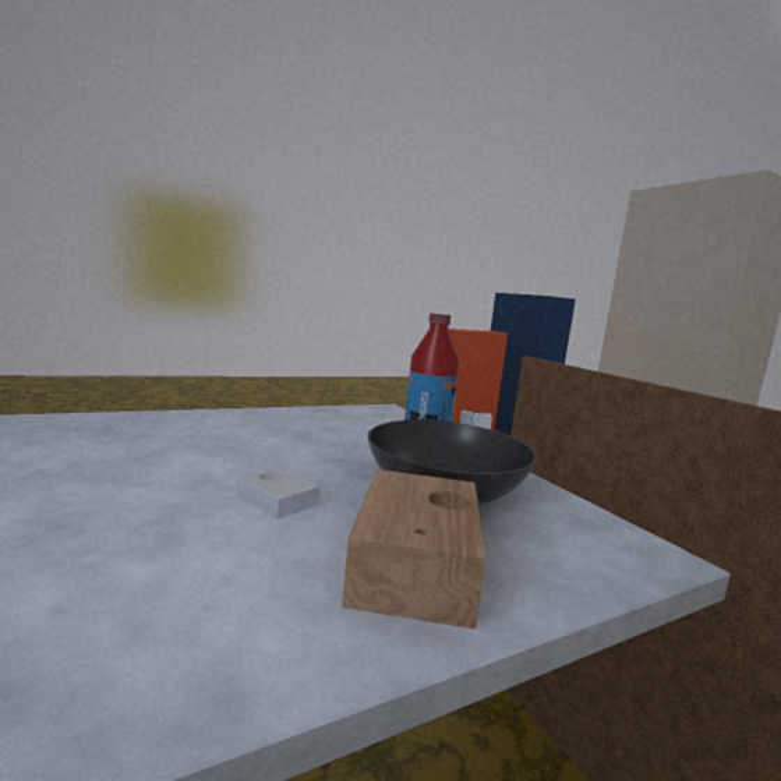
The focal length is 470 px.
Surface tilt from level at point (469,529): 0 deg
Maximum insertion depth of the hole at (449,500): 1.1 centimetres
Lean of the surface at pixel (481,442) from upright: 27 deg
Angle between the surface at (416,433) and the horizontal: 65 deg
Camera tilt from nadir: 79 deg
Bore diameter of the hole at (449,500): 3.7 centimetres
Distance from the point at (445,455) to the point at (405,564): 31.1 centimetres
